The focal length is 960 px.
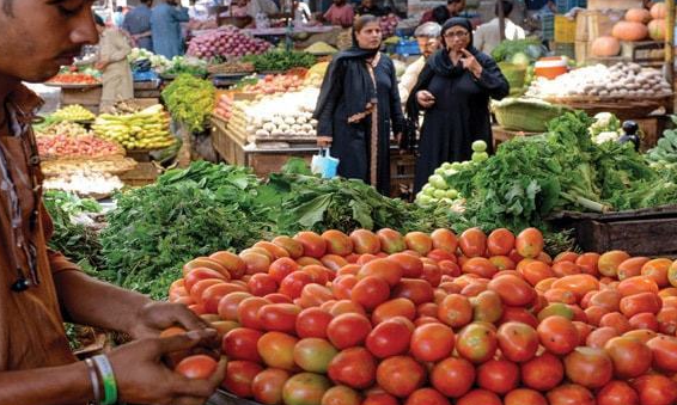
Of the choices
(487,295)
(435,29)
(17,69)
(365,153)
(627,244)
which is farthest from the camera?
(435,29)

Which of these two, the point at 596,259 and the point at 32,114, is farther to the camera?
the point at 596,259

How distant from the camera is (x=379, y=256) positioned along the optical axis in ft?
9.30

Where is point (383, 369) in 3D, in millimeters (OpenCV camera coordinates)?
(94, 350, 2016)

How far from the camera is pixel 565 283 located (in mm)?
2577

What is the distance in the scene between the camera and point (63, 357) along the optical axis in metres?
1.79

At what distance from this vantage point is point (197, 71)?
13.1 metres

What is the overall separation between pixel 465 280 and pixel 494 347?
504 mm

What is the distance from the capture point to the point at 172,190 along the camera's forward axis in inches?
175

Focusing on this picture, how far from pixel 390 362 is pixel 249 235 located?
2.10 m

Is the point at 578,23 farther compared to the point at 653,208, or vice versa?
the point at 578,23

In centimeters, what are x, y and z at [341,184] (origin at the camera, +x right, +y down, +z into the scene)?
(1, -8, 430)

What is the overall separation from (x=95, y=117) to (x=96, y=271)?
24.5 ft

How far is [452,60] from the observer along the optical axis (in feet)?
24.1

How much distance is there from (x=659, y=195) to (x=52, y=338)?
372 centimetres

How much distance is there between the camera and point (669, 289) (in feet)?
8.76

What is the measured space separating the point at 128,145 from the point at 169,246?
7.12 m

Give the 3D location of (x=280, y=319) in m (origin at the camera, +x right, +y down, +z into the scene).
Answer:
(-0.13, 0.27, 2.19)

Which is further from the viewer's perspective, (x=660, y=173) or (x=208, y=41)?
(x=208, y=41)

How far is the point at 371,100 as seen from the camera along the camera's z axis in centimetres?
764

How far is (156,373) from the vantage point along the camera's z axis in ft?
5.49

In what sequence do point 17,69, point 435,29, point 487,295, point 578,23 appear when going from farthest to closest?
point 578,23 → point 435,29 → point 487,295 → point 17,69

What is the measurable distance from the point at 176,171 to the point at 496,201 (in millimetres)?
1909
